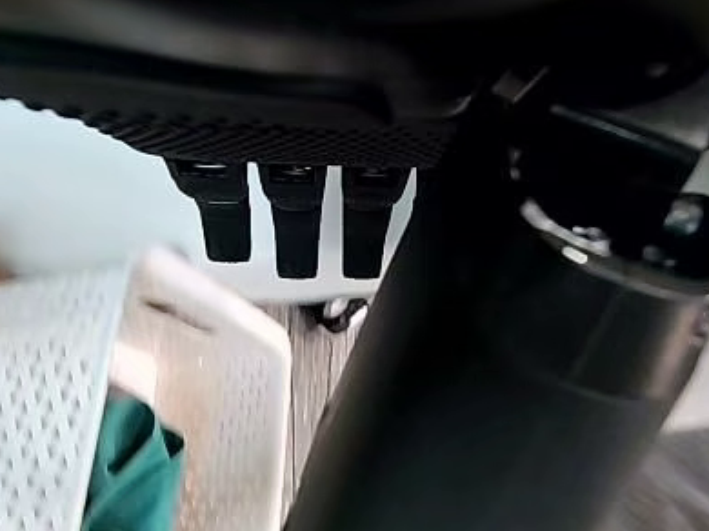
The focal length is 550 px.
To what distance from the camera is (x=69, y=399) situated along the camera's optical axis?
30.8 cm

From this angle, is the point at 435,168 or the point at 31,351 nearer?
the point at 435,168

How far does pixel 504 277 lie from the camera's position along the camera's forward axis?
0.187 ft

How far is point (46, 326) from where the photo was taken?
326mm

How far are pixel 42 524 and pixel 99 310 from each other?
0.379 ft

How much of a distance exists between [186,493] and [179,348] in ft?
0.432

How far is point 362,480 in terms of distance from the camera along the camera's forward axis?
0.074 m

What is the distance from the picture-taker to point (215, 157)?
0.086 meters

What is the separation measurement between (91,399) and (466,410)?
292mm

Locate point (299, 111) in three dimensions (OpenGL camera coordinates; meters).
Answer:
(-0.007, 0.020, -0.071)

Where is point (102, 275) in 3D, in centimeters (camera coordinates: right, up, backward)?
(-14.9, -0.6, -32.6)

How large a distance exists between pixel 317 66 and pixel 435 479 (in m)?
0.051

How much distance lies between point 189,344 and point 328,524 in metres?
0.485

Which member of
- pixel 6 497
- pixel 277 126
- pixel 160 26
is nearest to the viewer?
pixel 160 26

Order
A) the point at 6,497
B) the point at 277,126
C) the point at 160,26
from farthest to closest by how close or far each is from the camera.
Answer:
the point at 6,497
the point at 277,126
the point at 160,26

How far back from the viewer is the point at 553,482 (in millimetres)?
65

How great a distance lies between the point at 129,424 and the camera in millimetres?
416

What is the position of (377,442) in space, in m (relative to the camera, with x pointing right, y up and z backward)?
(0.003, -0.023, -0.071)

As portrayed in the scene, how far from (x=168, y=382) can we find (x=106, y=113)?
489mm

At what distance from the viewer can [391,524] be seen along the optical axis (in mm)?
73

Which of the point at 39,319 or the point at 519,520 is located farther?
the point at 39,319

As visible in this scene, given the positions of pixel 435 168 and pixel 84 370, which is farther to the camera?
pixel 84 370

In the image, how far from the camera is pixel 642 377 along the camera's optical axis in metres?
0.058
